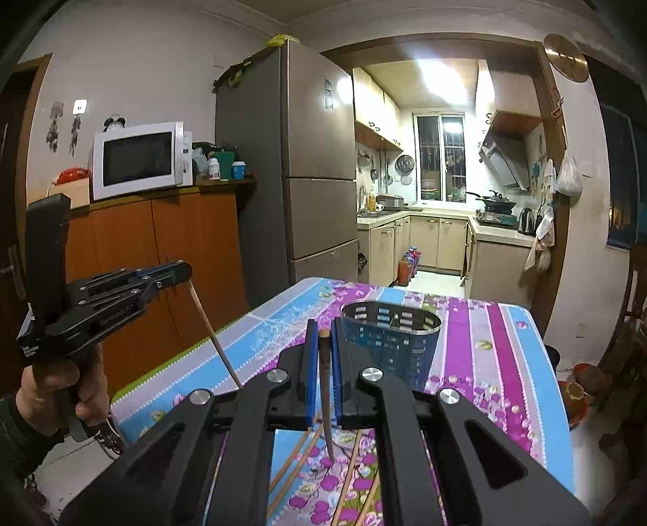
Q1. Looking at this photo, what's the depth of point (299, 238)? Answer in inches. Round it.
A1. 42 in

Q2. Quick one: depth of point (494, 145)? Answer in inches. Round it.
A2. 68 in

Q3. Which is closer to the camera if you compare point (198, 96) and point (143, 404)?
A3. point (143, 404)

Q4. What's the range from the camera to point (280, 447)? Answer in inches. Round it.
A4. 11 in

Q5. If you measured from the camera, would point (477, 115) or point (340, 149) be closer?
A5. point (340, 149)

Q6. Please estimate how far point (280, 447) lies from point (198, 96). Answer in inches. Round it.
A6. 64 in

